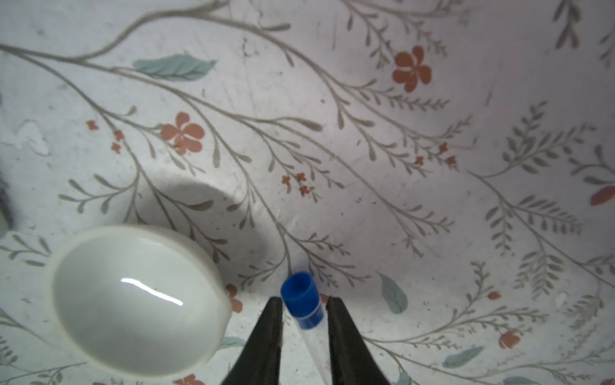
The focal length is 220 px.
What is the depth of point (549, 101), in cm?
8.2
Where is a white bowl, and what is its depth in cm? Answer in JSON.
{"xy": [139, 301], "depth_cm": 9.7}
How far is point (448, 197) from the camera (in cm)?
9.2
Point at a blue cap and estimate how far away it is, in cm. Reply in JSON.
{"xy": [299, 292], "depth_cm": 9.4}
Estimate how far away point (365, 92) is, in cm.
8.0
